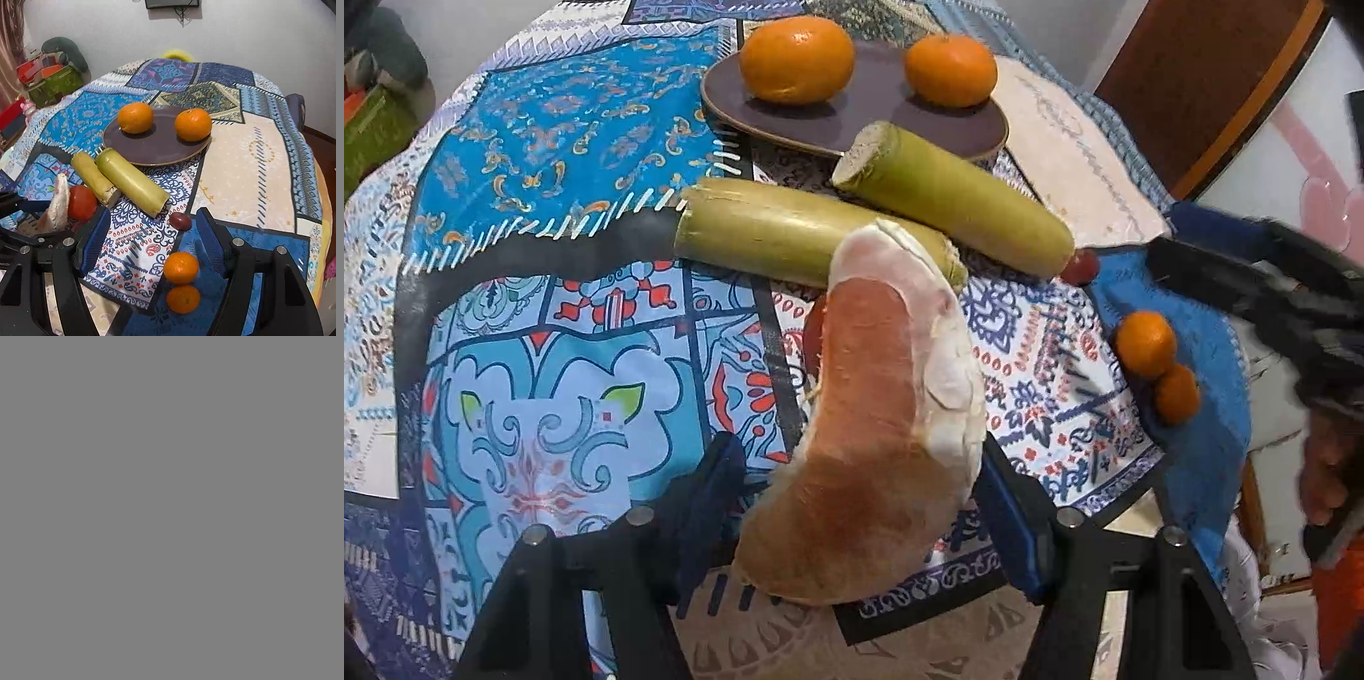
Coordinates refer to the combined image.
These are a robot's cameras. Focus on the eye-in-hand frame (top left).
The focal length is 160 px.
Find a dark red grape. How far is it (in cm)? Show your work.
Position in the image: (180, 221)
Edge pixels: (168, 219), (191, 224)
Size in the image = sqrt((191 - 168)^2 + (224 - 219)^2) = 24 px
True size ≈ 2.8 cm
Depth = focal length * true size / size in the image = 160 * 2.8 / 24 = 18.7 cm
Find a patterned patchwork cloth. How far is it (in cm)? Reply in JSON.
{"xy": [247, 165], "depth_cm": 22.6}
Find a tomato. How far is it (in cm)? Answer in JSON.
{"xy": [82, 203], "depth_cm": 19.2}
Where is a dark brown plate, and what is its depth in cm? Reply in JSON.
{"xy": [157, 147], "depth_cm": 27.1}
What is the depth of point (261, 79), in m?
0.383
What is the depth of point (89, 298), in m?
0.126
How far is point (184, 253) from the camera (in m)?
0.150
